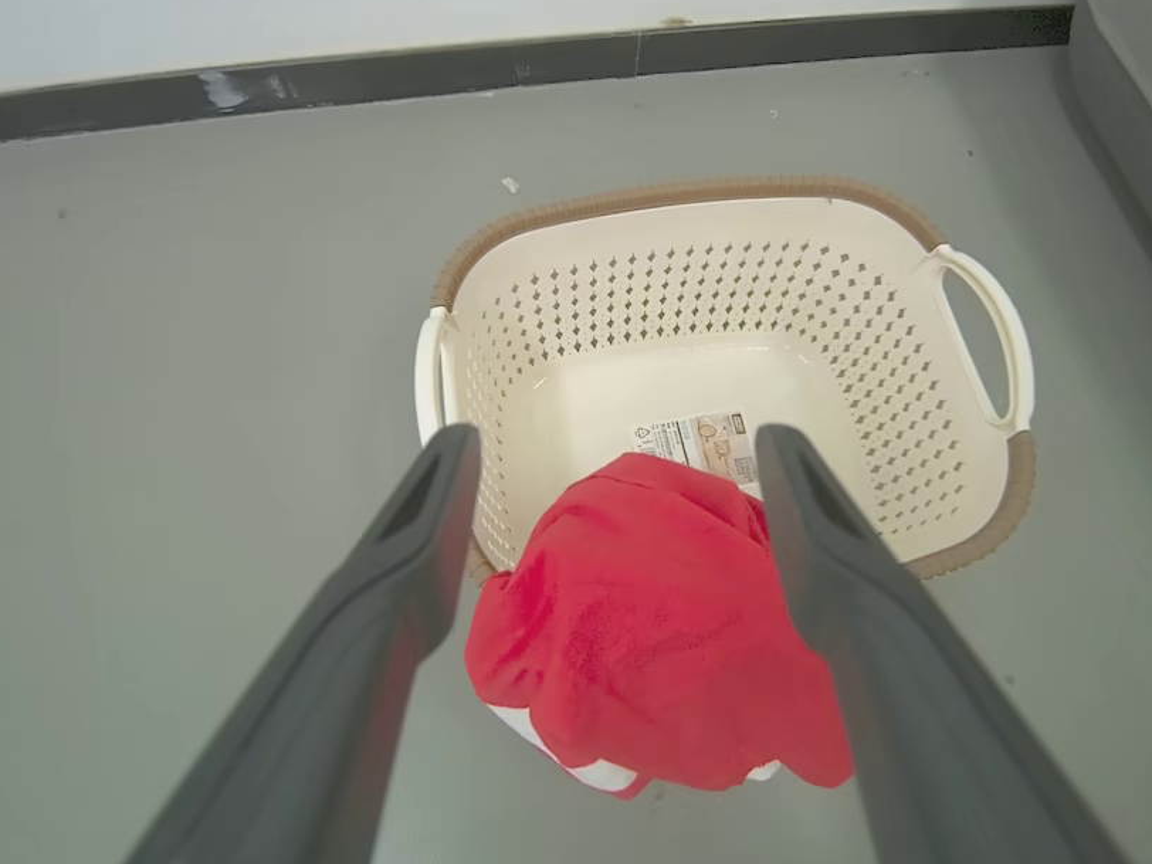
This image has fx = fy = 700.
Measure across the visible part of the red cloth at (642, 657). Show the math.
Physical span ≈ 13.1 cm
Endpoints: (572, 485), (696, 787)
Apparent span = √((696 - 572)² + (787 - 485)²) = 326 px
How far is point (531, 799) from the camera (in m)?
0.389
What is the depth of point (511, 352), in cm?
44.9
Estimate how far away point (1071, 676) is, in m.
0.435
